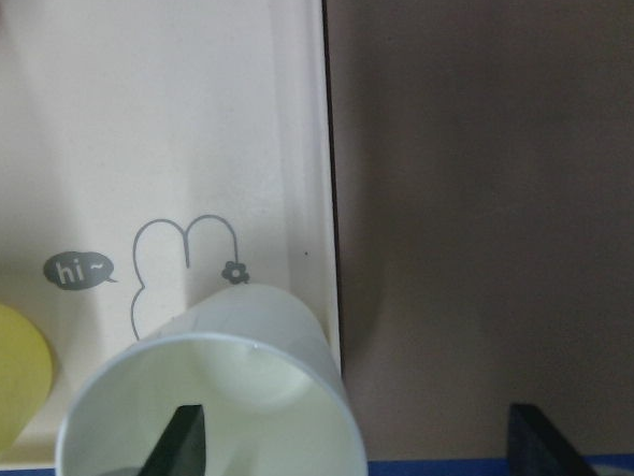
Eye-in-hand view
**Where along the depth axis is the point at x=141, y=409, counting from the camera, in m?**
0.163 m

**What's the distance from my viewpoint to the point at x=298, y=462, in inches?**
6.7 in

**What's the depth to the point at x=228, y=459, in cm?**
18.2 cm

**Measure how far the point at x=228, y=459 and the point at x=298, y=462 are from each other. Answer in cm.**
2.9 cm

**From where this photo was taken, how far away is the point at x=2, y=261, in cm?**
20.2 cm

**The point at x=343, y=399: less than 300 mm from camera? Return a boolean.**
true

